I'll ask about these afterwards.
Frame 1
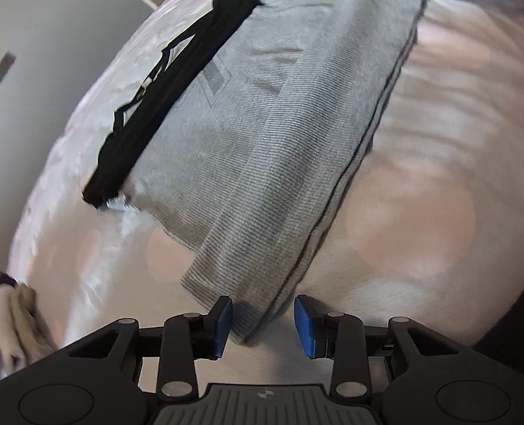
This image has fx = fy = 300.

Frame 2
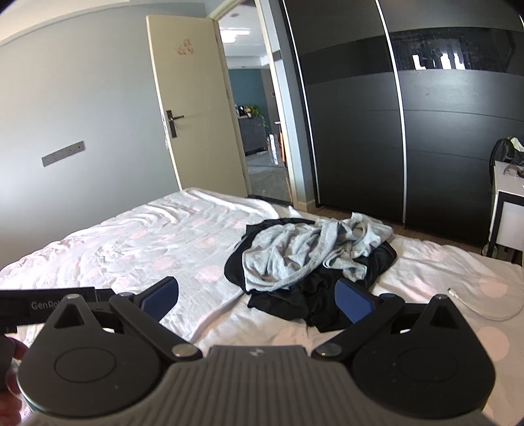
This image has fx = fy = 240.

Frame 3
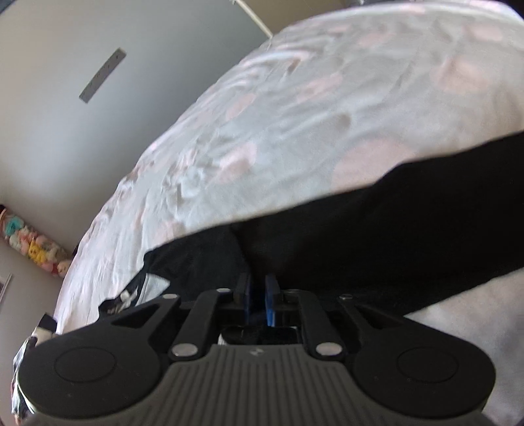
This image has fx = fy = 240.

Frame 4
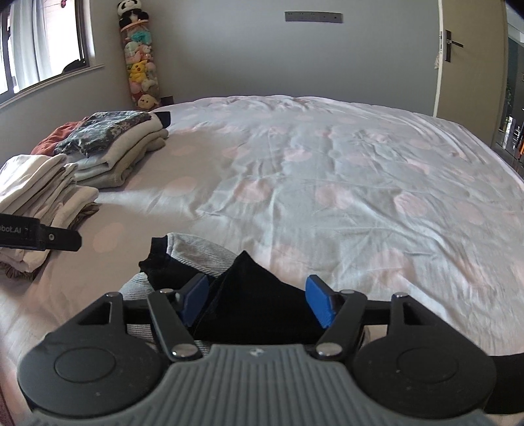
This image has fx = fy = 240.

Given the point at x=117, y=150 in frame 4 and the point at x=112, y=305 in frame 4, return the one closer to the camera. The point at x=112, y=305 in frame 4 sits closer.
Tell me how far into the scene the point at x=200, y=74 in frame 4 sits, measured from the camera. I'd say 69.7 inches.
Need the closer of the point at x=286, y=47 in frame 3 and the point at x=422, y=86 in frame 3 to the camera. Pretty sure it's the point at x=422, y=86 in frame 3.
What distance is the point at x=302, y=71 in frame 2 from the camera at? Its depth is about 61.8 inches.
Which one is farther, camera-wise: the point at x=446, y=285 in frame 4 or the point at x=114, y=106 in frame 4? It would be the point at x=114, y=106 in frame 4.
